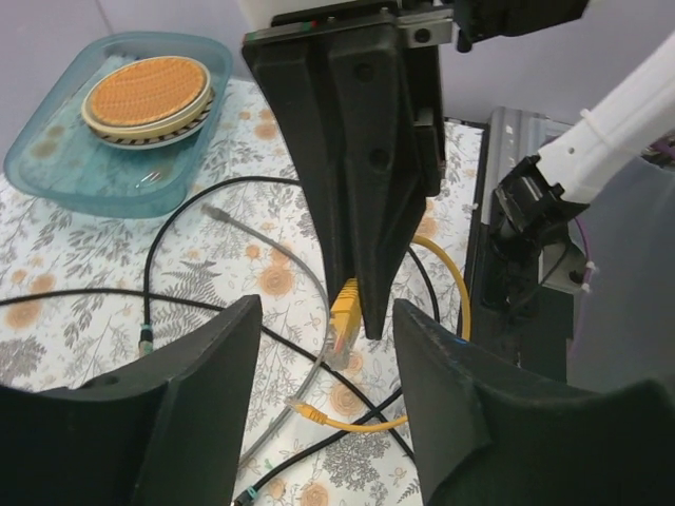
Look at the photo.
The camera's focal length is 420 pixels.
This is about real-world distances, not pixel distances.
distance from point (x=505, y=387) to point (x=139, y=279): 54.0 cm
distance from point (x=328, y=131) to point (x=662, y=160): 72.4 cm
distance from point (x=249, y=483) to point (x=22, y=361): 30.3 cm
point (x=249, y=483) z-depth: 41.6 cm
